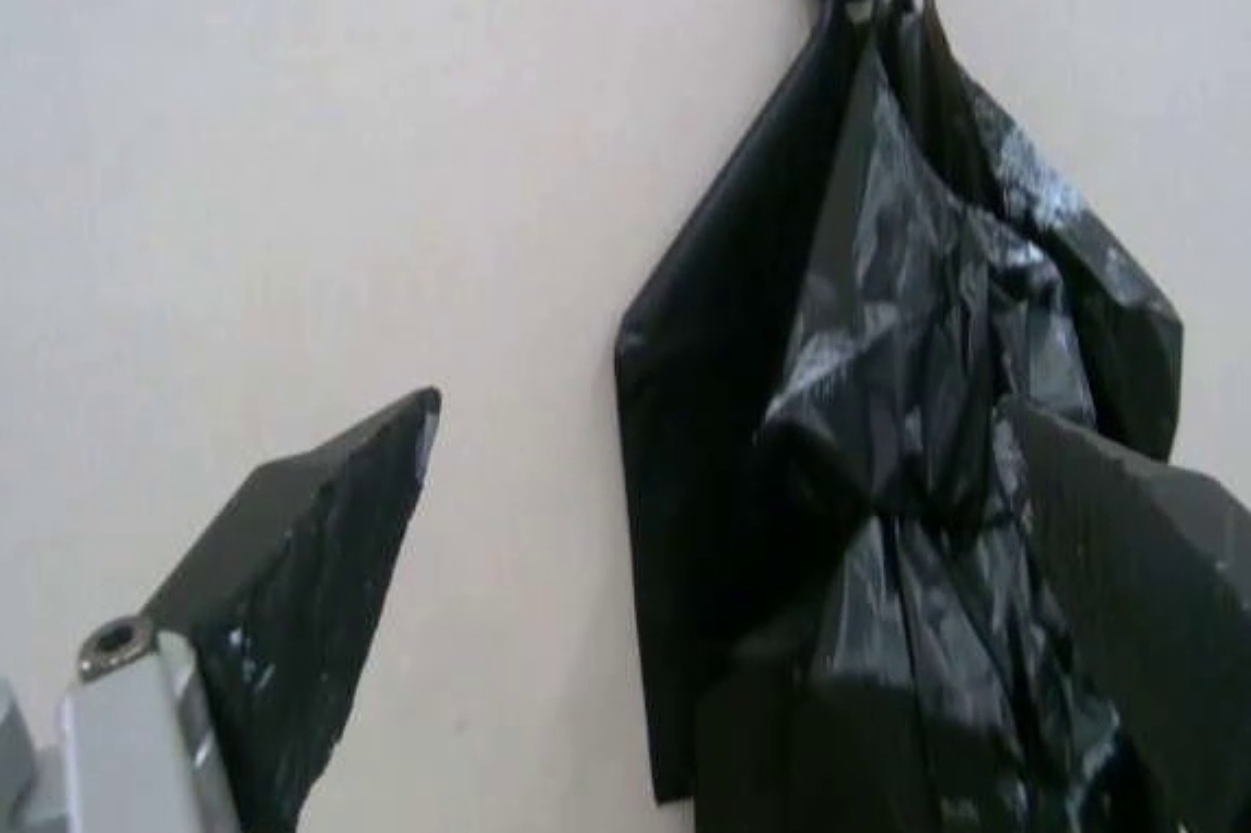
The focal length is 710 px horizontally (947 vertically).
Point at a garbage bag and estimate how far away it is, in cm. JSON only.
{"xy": [875, 711], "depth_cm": 27.9}
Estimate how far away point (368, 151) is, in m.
0.321
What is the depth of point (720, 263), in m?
0.358
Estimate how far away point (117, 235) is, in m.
0.295
